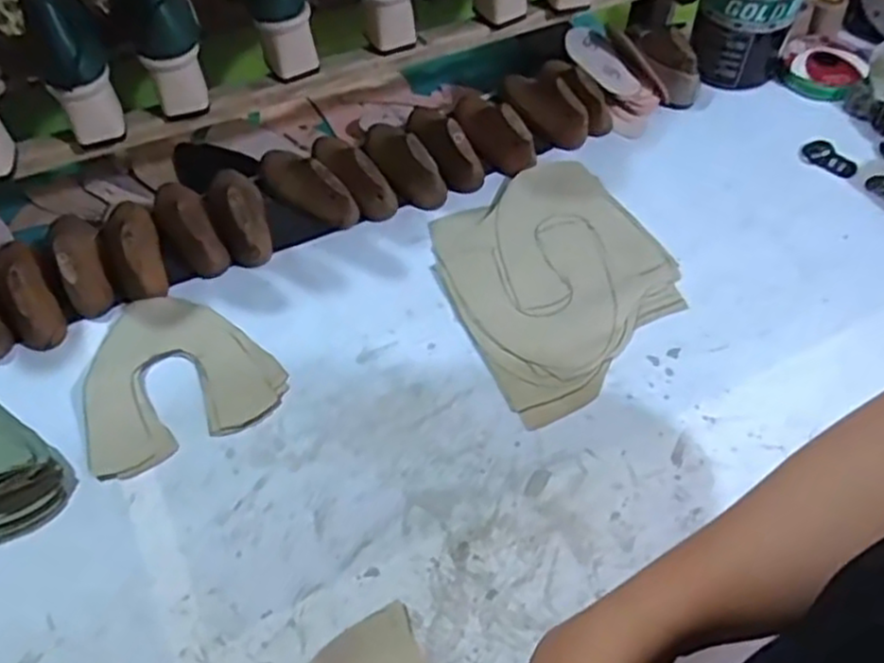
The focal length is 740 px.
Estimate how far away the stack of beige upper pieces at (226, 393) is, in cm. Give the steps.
Endpoints: (82, 388), (287, 388)
True size ~ 18.8 cm
Apparent size = 287 - 82 = 205 px
Distance from the camera = focal length * true size / apparent size = 740 * 18.8 / 205 = 67.9 cm
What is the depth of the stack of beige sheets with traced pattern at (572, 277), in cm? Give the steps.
Endpoints: (467, 210), (581, 409)
True size ~ 22.8 cm
Apparent size = sqrt((581 - 467)**2 + (409 - 210)**2) = 229 px
Distance from the camera = focal length * true size / apparent size = 740 * 22.8 / 229 = 73.7 cm
